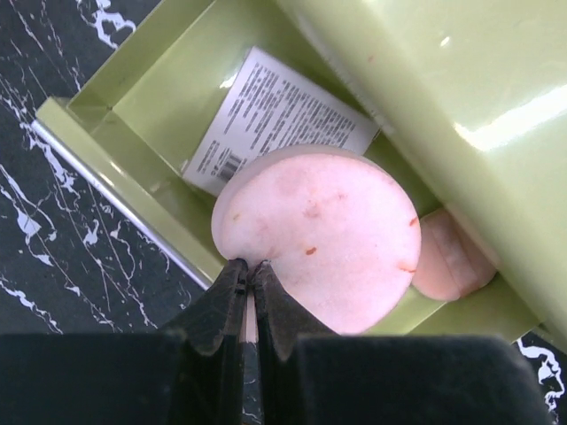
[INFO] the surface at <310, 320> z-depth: 8.3 centimetres
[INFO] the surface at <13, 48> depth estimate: 25.4 centimetres
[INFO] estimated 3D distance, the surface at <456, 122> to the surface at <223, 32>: 13.2 centimetres
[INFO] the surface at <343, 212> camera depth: 13.5 centimetres
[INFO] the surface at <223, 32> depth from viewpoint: 20.0 centimetres
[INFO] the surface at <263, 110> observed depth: 19.8 centimetres
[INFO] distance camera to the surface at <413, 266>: 14.9 centimetres
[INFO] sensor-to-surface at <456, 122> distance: 12.4 centimetres
